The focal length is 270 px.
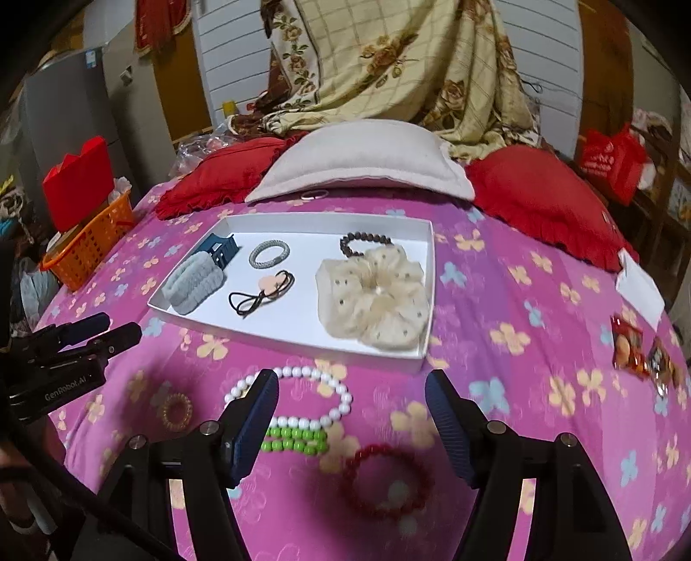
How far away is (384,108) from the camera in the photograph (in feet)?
2.162

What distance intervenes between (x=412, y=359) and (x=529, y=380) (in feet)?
0.406

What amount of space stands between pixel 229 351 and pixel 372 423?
164mm

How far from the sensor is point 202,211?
20.53 inches

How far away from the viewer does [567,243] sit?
0.311 m

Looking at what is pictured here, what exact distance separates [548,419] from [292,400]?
233 mm

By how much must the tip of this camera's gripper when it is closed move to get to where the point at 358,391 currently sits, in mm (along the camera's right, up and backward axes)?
(8, -36, -91)

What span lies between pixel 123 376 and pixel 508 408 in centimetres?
42.2

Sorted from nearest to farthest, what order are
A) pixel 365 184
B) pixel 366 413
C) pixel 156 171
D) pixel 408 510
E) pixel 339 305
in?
pixel 408 510, pixel 366 413, pixel 339 305, pixel 365 184, pixel 156 171

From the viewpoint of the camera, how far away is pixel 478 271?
304 millimetres

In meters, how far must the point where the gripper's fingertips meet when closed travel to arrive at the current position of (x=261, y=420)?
0.053

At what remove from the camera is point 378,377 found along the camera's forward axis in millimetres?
227

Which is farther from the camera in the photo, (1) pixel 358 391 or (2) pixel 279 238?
(2) pixel 279 238

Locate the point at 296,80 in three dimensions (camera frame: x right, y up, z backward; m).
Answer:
(-0.203, 0.899, -0.757)

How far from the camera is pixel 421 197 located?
44.6 cm

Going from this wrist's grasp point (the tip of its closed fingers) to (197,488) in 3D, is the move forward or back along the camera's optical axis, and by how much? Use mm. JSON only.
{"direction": "back", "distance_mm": 82}

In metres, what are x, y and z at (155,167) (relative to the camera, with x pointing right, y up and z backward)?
(-1.244, 0.901, -1.211)

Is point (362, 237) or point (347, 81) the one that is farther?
point (347, 81)

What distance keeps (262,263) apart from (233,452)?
302mm

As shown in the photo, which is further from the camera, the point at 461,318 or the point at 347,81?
the point at 347,81

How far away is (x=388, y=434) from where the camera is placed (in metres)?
0.191

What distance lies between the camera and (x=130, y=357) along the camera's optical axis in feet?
0.850

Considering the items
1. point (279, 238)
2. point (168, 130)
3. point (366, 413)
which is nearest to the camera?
point (366, 413)

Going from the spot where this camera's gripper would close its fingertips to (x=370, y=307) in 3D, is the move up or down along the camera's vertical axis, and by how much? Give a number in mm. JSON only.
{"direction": "up", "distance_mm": 36}

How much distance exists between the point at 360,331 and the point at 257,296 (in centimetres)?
13.1

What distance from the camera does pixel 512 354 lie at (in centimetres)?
22.4

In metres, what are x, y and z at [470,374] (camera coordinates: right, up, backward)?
(0.110, -0.061, -0.216)
